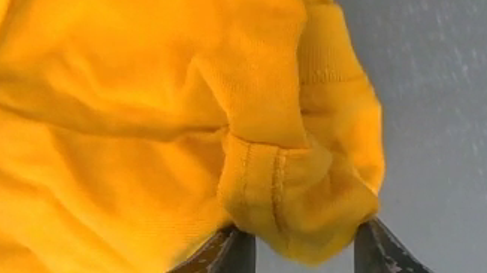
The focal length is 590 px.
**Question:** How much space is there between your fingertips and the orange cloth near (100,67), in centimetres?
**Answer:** 7.0

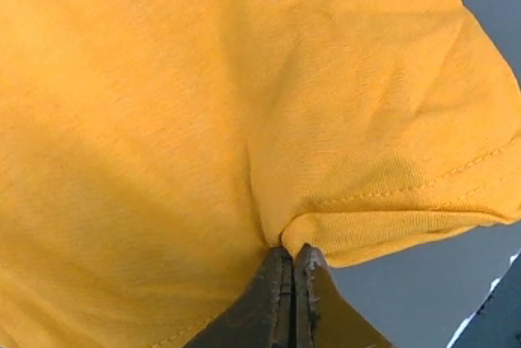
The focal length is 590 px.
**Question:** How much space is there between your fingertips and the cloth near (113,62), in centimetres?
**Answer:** 6.7

